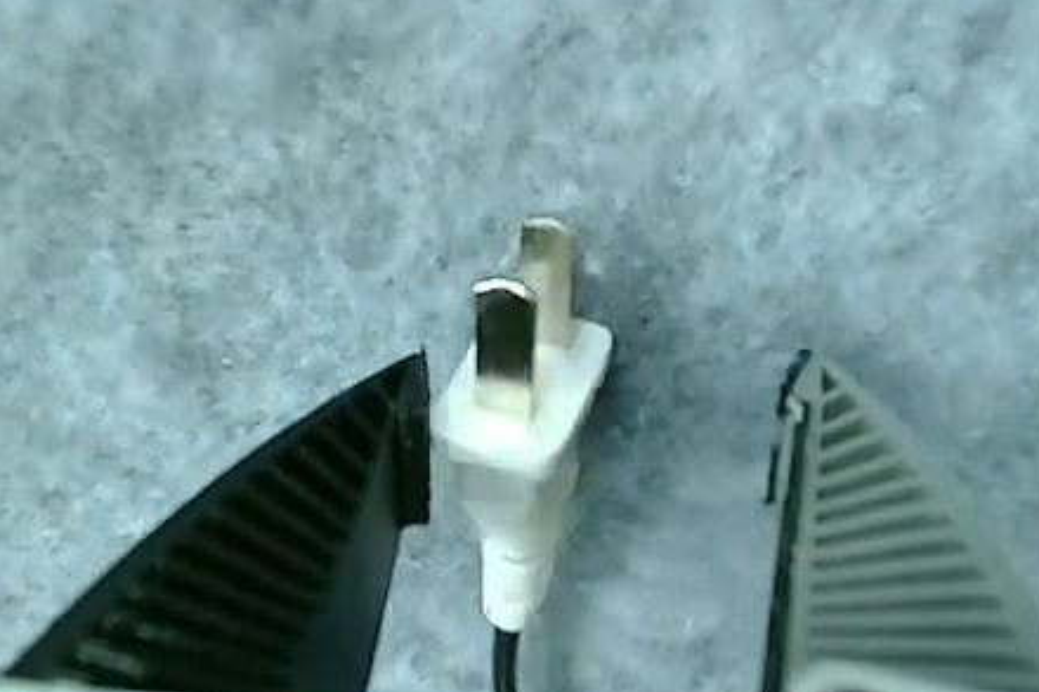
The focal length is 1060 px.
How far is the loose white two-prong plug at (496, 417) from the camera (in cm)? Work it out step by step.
Actual span ≈ 1.5 cm
Edges: (441, 403), (574, 437)
Apparent span = √((574 − 441)² + (437 − 403)²) = 137 px
Depth = focal length × actual span / apparent span = 1060 × 1.5 / 137 = 11.6 cm
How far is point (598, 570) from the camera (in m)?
0.147
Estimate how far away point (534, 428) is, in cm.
11.8
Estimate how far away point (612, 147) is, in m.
0.115
